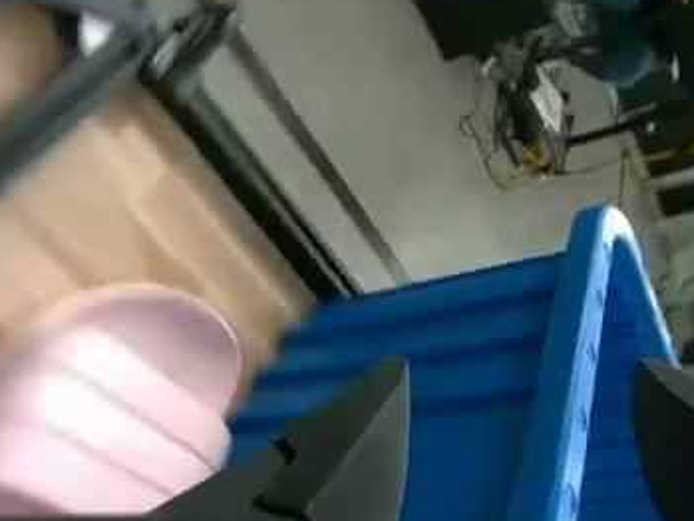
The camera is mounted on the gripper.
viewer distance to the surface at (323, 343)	32.7cm.
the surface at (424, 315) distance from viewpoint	30.4cm.
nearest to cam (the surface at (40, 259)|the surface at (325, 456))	The surface at (325, 456).
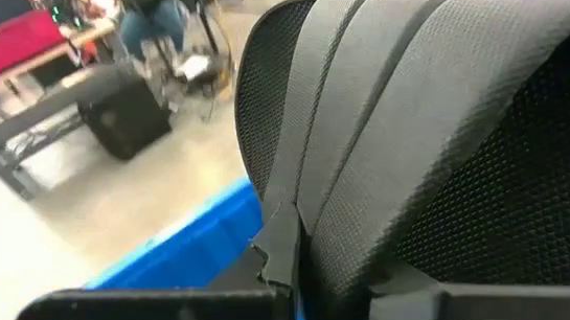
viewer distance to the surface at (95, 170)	259.2cm.
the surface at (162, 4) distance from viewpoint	298.5cm.
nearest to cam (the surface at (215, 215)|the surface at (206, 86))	The surface at (215, 215).
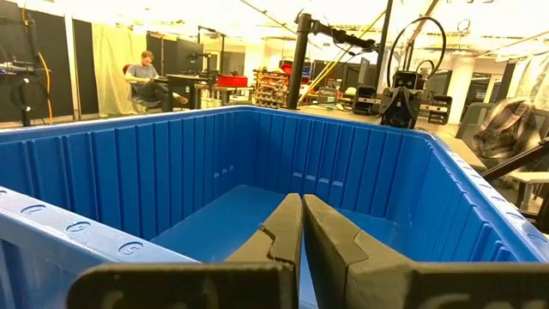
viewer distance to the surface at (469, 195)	23.4cm.
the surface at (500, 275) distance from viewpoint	3.5cm.
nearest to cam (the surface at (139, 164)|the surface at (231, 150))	The surface at (139, 164).
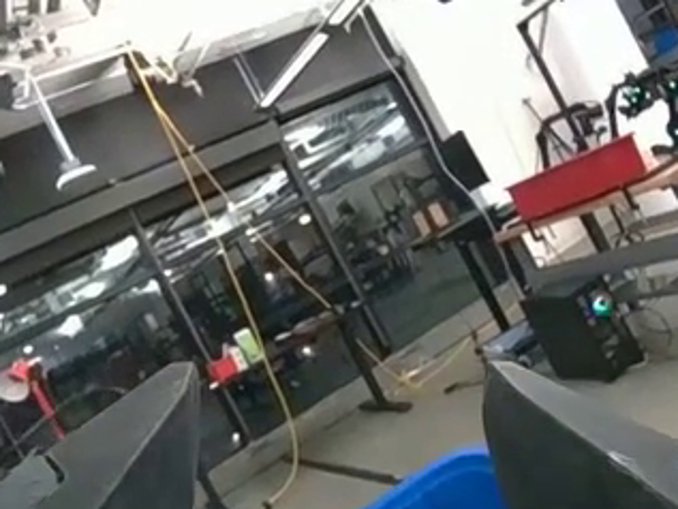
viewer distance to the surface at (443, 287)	552.6cm.
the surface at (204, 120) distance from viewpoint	517.6cm.
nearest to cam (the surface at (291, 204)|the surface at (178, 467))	The surface at (178, 467).
